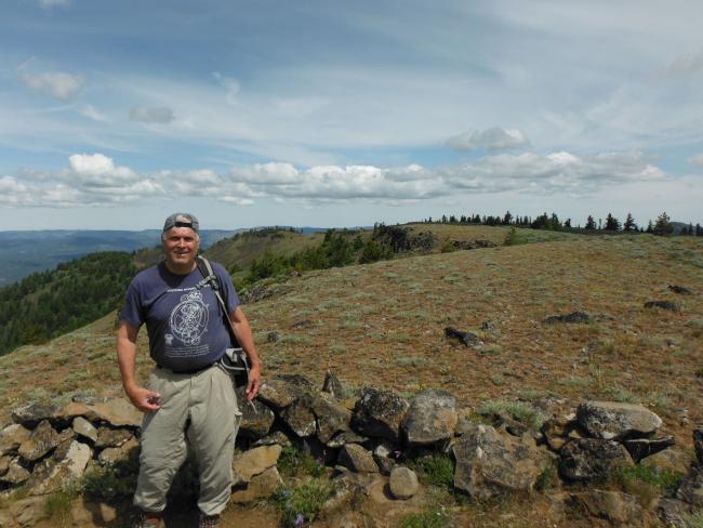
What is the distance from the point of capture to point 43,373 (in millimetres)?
17109

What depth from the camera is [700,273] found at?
3241cm

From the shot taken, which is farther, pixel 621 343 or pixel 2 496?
pixel 621 343

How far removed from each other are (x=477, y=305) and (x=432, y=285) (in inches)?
302

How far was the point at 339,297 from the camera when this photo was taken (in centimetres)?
2892

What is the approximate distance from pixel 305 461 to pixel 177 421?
2779 mm

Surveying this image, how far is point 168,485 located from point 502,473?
183 inches

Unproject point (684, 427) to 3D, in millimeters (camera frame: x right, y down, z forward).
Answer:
(7159, 3527, 9258)

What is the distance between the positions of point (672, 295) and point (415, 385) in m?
19.8

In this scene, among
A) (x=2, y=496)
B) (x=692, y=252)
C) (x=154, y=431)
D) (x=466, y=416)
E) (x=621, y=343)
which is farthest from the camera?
(x=692, y=252)

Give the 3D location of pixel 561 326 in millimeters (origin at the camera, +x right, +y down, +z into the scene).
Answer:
(8927, 2639, 18250)

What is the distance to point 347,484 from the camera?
21.3ft

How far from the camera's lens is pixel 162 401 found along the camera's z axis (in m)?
5.18

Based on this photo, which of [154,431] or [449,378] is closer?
[154,431]

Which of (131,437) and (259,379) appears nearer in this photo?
(259,379)

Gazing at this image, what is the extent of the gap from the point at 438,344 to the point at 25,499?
518 inches

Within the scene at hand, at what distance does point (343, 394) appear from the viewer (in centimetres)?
910

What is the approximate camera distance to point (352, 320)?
2158 centimetres

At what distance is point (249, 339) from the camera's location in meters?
5.91

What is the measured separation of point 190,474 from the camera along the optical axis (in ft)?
21.3

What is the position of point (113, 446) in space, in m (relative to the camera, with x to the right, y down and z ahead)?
(-3.96, 3.02, 7.14)

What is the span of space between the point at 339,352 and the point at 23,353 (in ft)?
62.0

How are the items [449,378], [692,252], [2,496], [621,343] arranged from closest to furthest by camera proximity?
[2,496] → [449,378] → [621,343] → [692,252]
